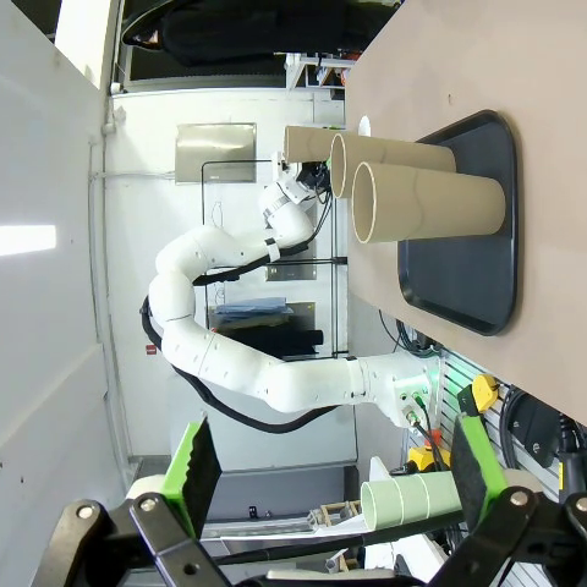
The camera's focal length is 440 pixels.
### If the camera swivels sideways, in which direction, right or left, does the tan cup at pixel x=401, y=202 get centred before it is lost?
right

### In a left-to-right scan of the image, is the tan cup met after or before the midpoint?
after

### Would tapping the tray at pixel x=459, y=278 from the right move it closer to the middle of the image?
yes

